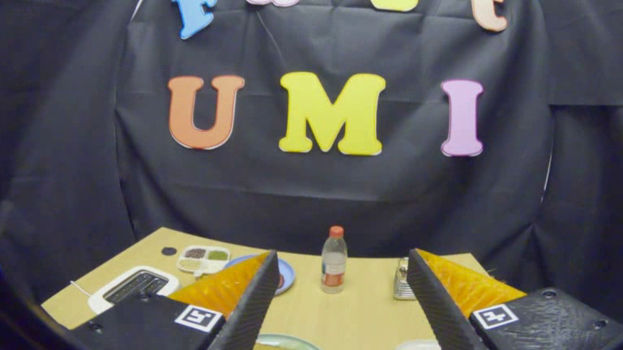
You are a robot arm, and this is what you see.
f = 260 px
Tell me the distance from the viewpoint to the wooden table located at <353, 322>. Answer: 20.3 inches
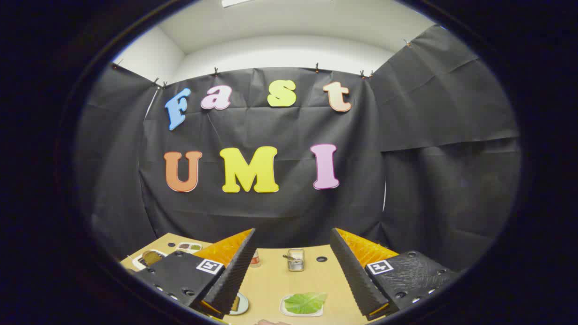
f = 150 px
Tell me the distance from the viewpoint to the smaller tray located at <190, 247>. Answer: 22.5 inches
